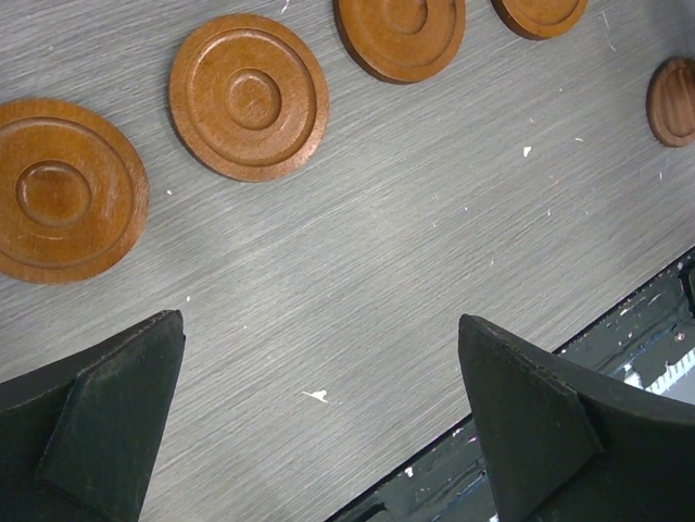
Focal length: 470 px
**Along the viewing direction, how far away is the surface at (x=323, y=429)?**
approx. 373 millimeters

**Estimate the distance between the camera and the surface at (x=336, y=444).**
approx. 380 millimeters

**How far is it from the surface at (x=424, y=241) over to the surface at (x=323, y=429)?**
approx. 172 millimeters

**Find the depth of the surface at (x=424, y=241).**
approx. 394 millimeters

